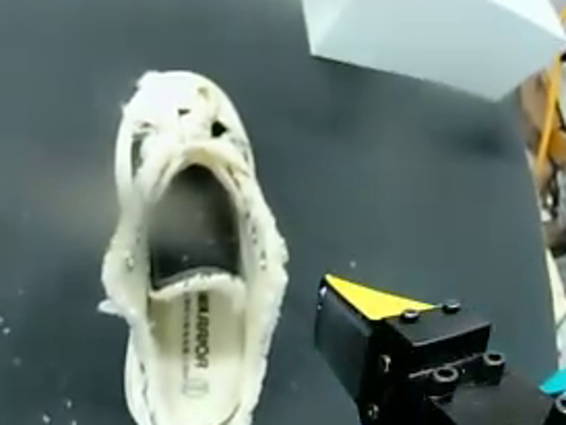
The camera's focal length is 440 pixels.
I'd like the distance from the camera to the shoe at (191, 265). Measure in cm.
That's 23.1 cm.
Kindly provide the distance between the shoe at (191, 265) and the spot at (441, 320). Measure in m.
Approximately 0.169 m.
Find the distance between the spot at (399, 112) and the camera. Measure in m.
Maybe 0.440 m.
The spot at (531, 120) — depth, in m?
1.832 m or so.
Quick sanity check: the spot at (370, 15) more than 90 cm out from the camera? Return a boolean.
False
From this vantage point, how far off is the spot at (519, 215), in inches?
It's about 18.9 in away.
